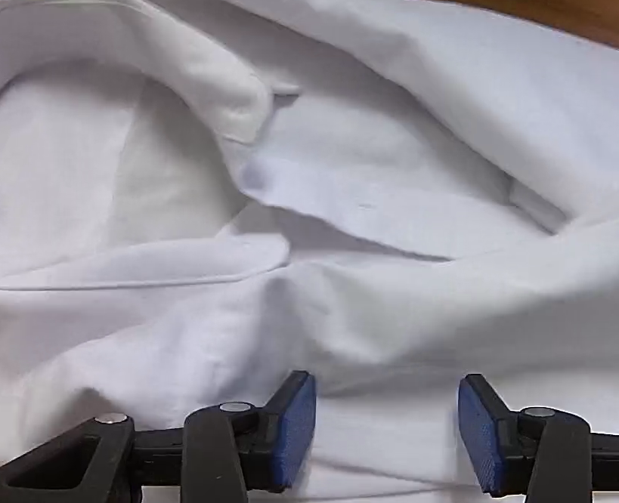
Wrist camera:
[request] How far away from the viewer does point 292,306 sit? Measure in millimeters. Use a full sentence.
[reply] In camera coordinates, point 292,306 has a depth of 146 mm.
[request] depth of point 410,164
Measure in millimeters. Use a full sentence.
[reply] The camera is separated from point 410,164 by 218 mm.
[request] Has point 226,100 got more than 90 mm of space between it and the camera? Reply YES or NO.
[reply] YES.
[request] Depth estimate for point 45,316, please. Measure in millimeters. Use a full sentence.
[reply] Point 45,316 is at a depth of 139 mm.
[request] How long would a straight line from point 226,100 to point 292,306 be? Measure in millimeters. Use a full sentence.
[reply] The straight-line distance between point 226,100 and point 292,306 is 75 mm.
